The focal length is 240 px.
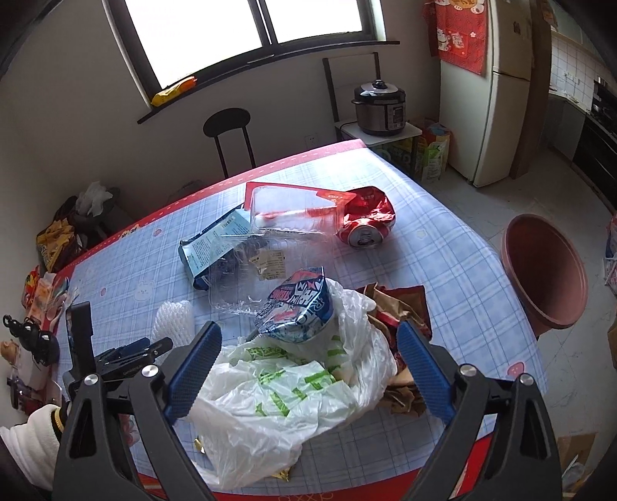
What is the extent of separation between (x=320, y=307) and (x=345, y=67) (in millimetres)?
1428

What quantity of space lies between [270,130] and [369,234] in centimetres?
118.5

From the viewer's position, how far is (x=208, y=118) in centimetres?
102.9

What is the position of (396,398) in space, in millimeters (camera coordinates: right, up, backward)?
(85, -135, -185)

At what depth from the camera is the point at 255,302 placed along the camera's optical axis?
324mm

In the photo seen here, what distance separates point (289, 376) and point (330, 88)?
1443 mm

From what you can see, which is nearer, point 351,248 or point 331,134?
point 351,248

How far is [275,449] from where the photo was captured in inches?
3.83

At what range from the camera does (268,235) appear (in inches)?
12.68

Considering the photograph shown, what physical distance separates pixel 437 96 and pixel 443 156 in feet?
1.719

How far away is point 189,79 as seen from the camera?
0.833 meters

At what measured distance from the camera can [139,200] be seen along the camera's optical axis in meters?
1.183

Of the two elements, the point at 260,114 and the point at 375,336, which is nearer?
the point at 375,336

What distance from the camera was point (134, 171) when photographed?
1038 millimetres

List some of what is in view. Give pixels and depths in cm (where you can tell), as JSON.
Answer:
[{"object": "crushed can", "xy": [366, 222], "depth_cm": 31.2}, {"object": "plastic bag", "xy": [277, 389], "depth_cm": 15.6}, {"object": "tub", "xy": [543, 269]}]

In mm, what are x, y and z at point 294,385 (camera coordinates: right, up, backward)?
(-10, -97, -158)

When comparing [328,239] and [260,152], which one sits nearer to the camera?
[328,239]

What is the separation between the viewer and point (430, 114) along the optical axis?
139.6 centimetres
